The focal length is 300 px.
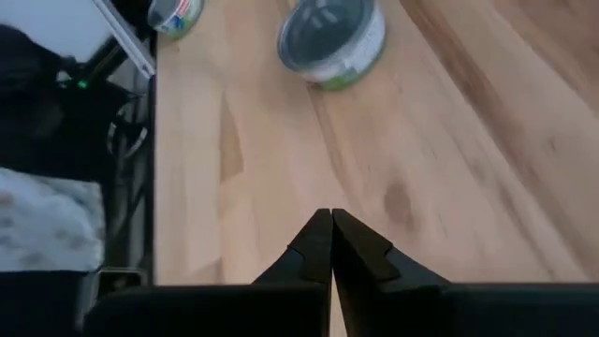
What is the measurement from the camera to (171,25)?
42.1 centimetres

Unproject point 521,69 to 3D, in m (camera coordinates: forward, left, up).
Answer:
(0.177, -0.127, 0.059)

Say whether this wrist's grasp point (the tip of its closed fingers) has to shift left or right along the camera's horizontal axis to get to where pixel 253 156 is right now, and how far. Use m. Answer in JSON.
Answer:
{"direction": "left", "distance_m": 0.058}

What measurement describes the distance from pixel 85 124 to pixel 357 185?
2.19 metres

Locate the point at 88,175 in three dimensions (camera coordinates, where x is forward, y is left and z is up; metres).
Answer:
(1.920, 1.390, -0.040)

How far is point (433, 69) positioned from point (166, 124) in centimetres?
31.8

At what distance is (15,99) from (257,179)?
1889mm

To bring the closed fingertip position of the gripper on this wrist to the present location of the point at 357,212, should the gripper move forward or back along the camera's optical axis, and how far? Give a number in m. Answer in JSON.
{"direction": "forward", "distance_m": 0.095}

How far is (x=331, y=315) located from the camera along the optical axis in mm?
191

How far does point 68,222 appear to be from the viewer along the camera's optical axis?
5.828 feet

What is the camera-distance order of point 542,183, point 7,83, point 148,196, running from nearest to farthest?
point 542,183
point 148,196
point 7,83

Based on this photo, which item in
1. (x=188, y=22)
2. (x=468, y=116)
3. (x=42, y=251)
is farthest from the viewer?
(x=42, y=251)

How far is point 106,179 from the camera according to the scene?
79.06 inches

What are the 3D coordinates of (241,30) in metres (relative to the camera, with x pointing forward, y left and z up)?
(0.355, 0.075, 0.163)

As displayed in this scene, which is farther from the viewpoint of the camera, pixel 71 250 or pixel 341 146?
pixel 71 250

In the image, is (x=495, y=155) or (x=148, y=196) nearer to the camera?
(x=495, y=155)

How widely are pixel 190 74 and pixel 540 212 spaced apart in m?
0.39

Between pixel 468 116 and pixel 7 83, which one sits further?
pixel 7 83

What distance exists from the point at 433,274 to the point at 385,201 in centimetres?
13.6

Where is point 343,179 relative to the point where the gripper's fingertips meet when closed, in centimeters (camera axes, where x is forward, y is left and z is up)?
(10.9, -1.6, 1.1)

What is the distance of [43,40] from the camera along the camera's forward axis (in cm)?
151.8

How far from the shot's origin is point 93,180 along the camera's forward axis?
6.361ft

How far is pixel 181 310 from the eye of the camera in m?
0.04

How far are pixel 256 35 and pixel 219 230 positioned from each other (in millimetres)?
215

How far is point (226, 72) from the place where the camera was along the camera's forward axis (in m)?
0.34

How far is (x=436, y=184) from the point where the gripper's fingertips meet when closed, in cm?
10.0

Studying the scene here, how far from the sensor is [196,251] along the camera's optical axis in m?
0.28
